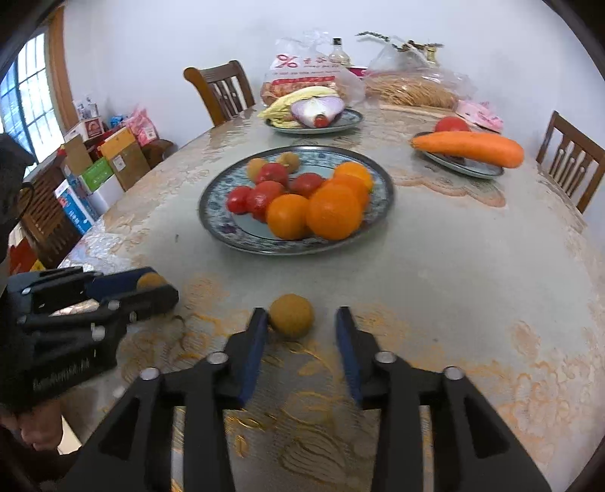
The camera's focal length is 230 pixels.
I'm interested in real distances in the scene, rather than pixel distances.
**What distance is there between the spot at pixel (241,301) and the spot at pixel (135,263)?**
about 124 millimeters

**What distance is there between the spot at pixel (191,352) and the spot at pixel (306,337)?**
about 71 millimeters

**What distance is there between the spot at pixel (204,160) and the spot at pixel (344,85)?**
about 389 millimeters

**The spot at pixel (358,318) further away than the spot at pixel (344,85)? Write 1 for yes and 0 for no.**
0

